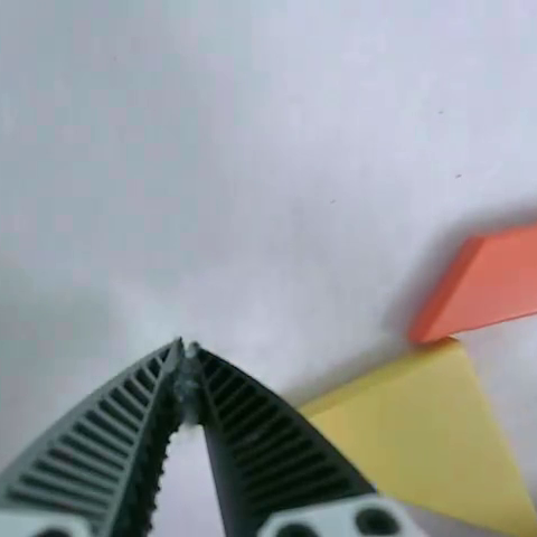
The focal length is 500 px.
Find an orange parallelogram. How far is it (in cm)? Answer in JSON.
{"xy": [508, 279], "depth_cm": 14.0}
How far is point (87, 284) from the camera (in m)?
0.14
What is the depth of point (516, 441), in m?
0.15
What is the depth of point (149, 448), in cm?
9.8
